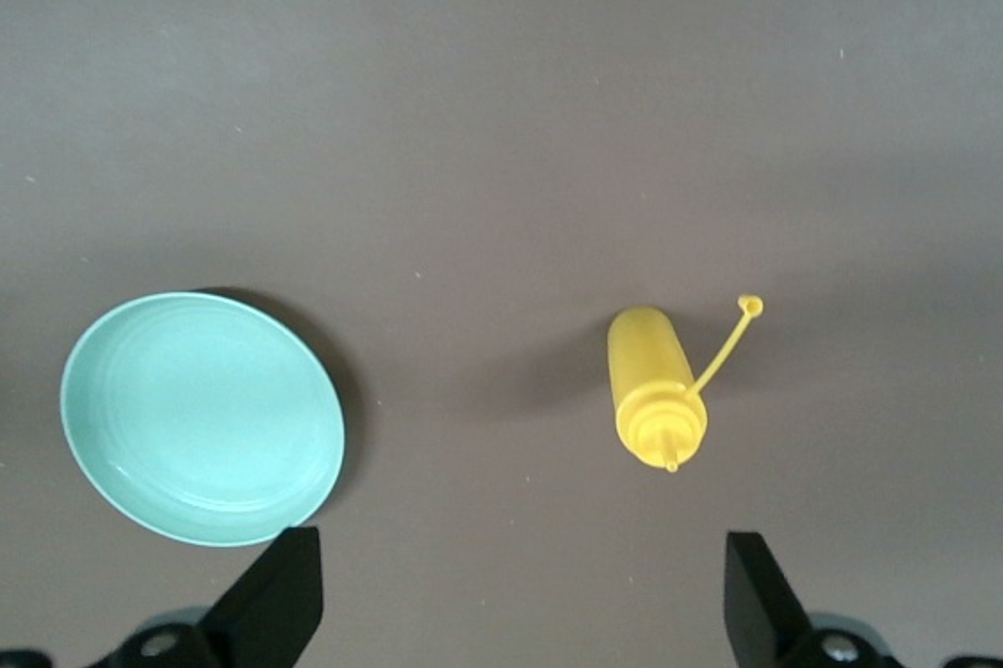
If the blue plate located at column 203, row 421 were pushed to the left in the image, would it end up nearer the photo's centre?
no
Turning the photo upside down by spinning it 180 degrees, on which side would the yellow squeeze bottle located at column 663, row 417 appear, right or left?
left
